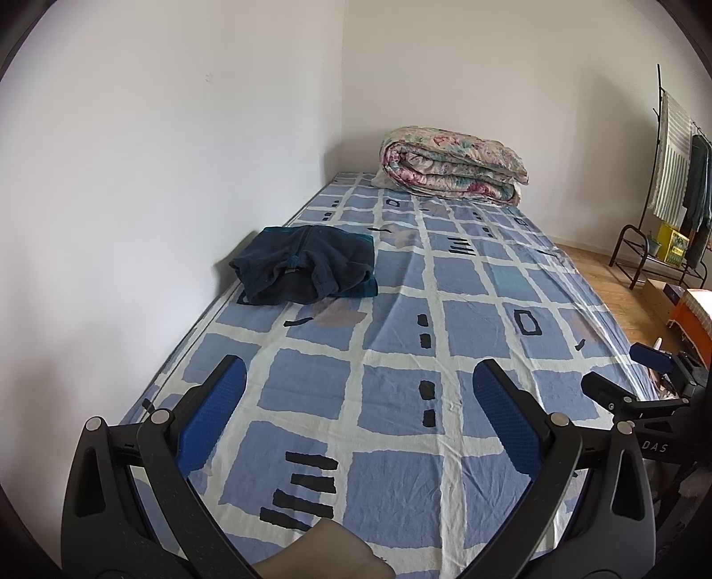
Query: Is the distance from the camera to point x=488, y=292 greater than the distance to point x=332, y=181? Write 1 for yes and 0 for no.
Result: 0
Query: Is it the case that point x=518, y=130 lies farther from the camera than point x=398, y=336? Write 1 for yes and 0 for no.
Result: 1
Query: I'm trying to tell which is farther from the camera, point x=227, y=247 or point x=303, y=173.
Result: Point x=303, y=173.
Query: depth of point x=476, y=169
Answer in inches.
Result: 44.2 in.
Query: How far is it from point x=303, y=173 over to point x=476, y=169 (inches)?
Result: 30.8 in.
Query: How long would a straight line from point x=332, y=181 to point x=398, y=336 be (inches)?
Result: 44.5 in.
